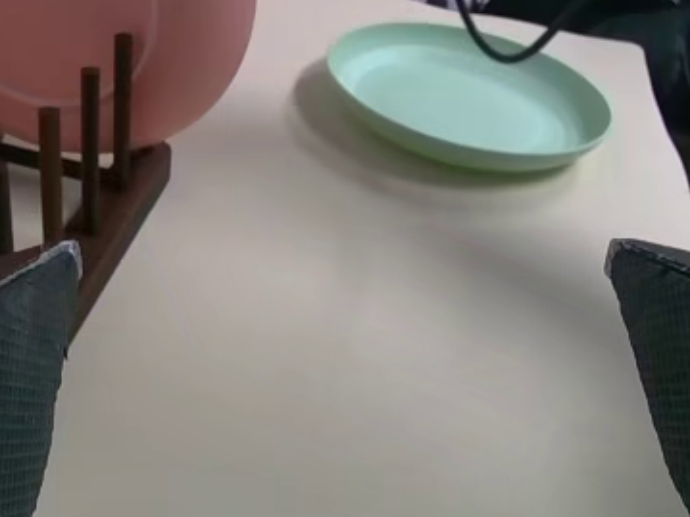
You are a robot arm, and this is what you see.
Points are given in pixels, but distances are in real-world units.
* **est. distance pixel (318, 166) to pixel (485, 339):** 150 millimetres
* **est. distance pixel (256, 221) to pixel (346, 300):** 69 millimetres
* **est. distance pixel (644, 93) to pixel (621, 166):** 136 millimetres
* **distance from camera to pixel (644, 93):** 600 millimetres
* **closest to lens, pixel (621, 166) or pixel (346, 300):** Pixel (346, 300)
